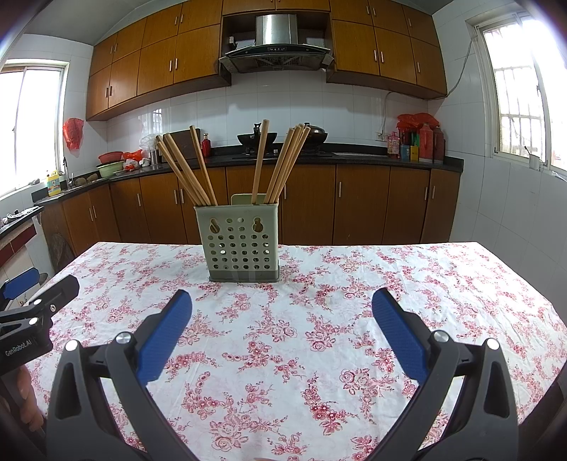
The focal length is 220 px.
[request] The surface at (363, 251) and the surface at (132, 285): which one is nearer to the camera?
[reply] the surface at (132, 285)
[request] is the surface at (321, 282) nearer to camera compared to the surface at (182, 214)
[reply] yes
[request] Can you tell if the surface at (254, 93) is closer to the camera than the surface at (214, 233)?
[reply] no
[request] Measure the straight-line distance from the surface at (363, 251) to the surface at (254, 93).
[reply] 181.6 centimetres
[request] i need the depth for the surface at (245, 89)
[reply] 166.2 centimetres
